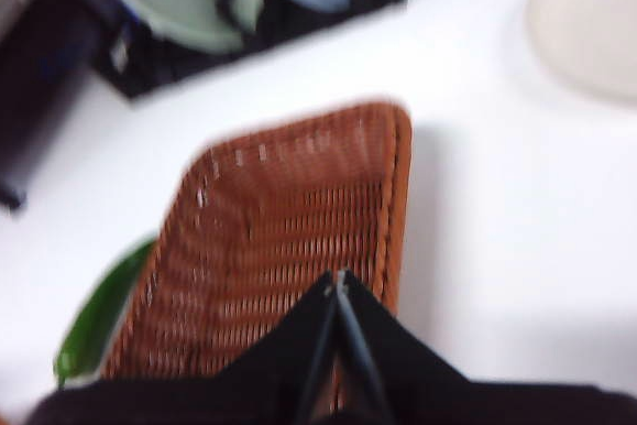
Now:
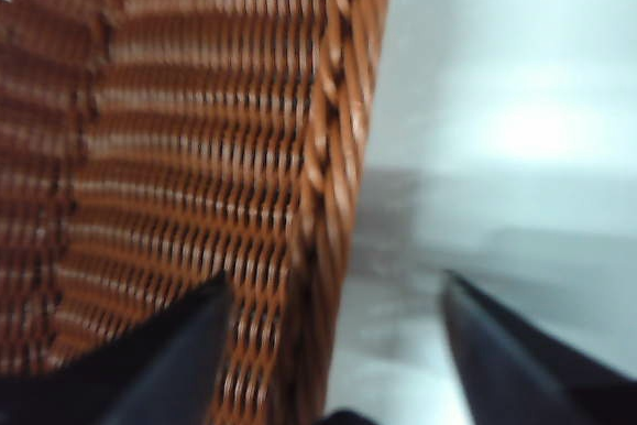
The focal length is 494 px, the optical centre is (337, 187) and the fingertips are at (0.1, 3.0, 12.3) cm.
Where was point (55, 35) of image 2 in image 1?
[221, 223]
